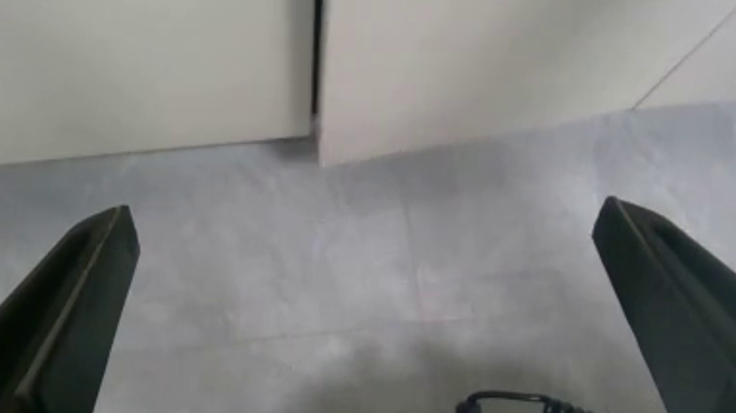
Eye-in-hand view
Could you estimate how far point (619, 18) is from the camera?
22.7 in

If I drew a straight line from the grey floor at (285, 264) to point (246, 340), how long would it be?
4.3 in

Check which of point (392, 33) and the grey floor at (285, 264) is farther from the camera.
The grey floor at (285, 264)

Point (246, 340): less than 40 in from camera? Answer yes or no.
Yes

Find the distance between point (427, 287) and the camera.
31.5 in

